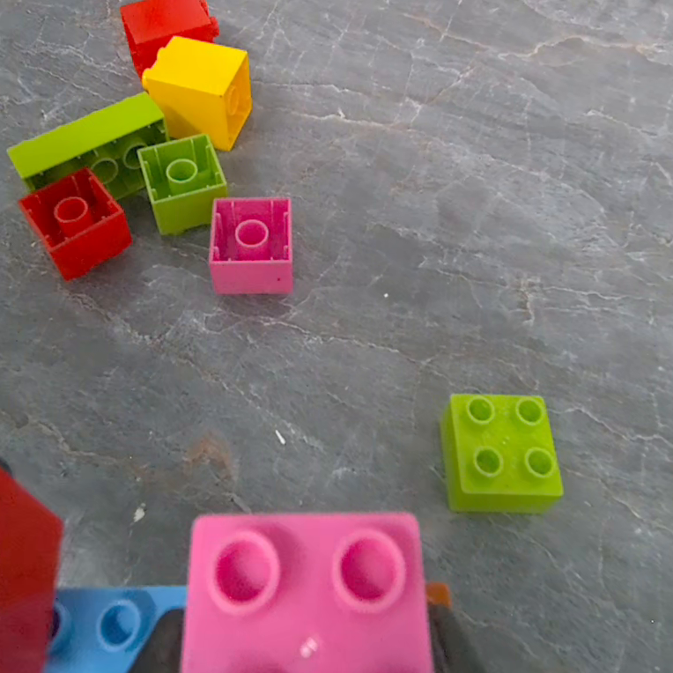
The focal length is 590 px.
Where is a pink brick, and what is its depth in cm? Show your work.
Position in the image: (305, 664)
Edge pixels: (180, 667), (431, 666)
Span in pixels = sqrt((431 - 180)**2 + (667 - 666)**2) = 251 px
Real span ~ 3.1 cm
Depth = focal length * real span / span in pixels = 590 * 3.1 / 251 = 7.3 cm
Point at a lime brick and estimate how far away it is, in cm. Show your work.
Position in the image: (181, 165)
Edge pixels: (173, 140), (197, 226)
Span in pixels = sqrt((197 - 173)**2 + (226 - 140)**2) = 89 px
Real span ~ 3.9 cm
Depth = focal length * real span / span in pixels = 590 * 3.9 / 89 = 25.9 cm
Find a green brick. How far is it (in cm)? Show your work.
Position in the image: (499, 440)
Edge pixels: (444, 454), (555, 454)
Span in pixels = 555 - 444 = 111 px
Real span ~ 3.4 cm
Depth = focal length * real span / span in pixels = 590 * 3.4 / 111 = 18.1 cm
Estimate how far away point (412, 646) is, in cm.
7.3
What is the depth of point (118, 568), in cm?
18.8
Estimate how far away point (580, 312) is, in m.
0.24
